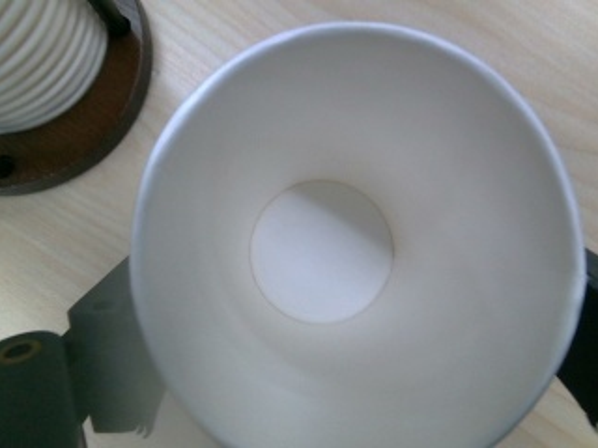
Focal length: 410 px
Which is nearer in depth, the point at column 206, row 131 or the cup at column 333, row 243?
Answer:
The point at column 206, row 131, I think.
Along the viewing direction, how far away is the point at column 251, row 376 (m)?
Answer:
Looks like 0.075 m.
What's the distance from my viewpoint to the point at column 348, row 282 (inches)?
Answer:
It's 5.9 in away.
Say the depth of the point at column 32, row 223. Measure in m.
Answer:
Depth: 0.153 m.
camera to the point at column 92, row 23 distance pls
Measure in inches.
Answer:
It's roughly 5.3 in from the lens.
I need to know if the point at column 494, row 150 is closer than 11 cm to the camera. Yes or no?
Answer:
yes
